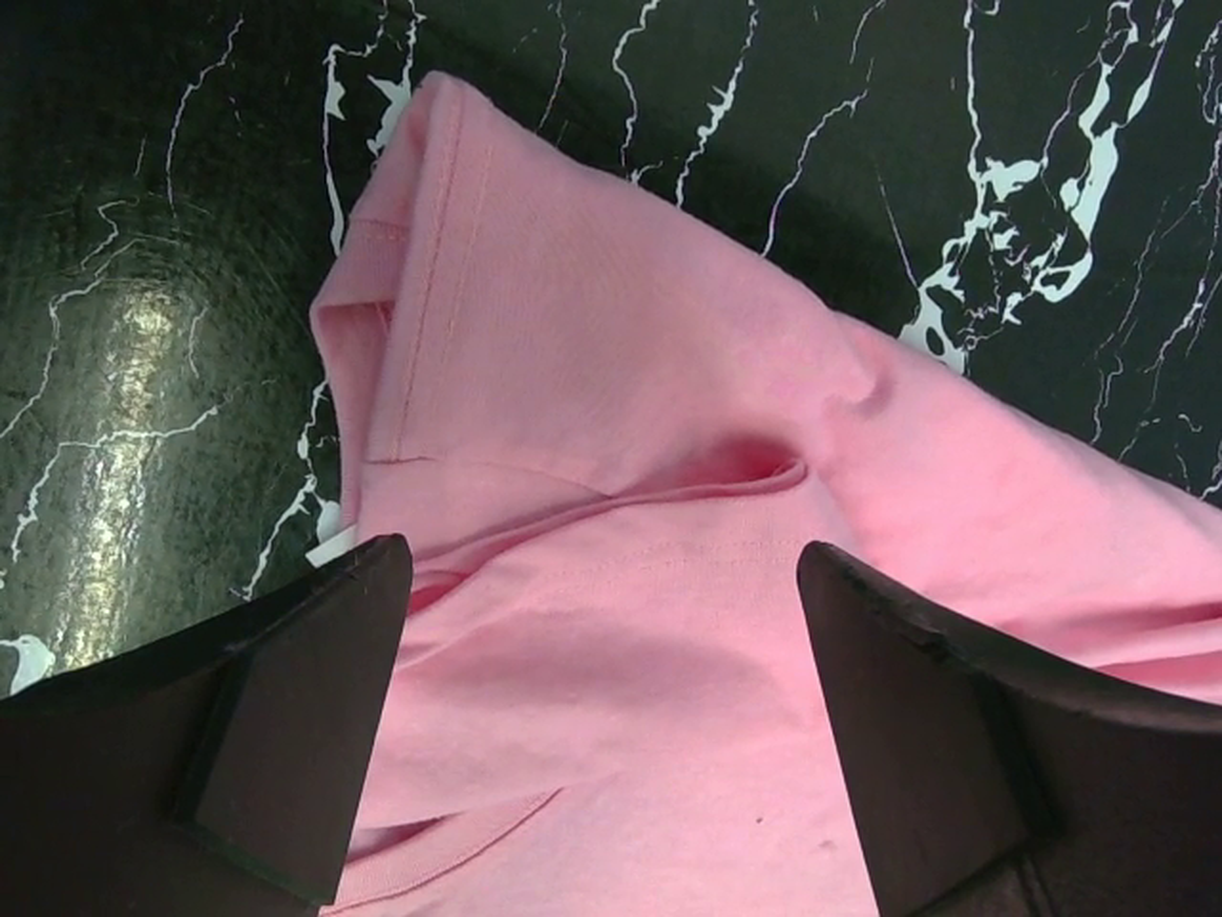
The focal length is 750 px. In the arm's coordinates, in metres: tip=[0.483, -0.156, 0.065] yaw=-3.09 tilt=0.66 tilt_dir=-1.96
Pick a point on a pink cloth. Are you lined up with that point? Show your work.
Pink cloth: pixel (631, 438)
Going straight down, the gripper lands at: (552, 498)
Gap right in the image ≈ 0.021 m
Gap up in the image ≈ 0.015 m
Image right, in the arm's axes = (cos(yaw), sin(yaw)) = (cos(-3.09), sin(-3.09)) = (-0.999, -0.052)
Image up, in the arm's axes = (-sin(yaw), cos(yaw)) = (0.052, -0.999)
Move = gap right * image right + gap up * image up = 0.021 * (-0.999, -0.052) + 0.015 * (0.052, -0.999) = (-0.020, -0.016) m
Goal = tip + move = (0.483, -0.156) + (-0.020, -0.016) = (0.463, -0.172) m
Distance to move = sqrt((-0.020)^2 + (-0.016)^2) = 0.026 m
Lined up (within 0.02 m)? 0.026 >= 0.02, so no
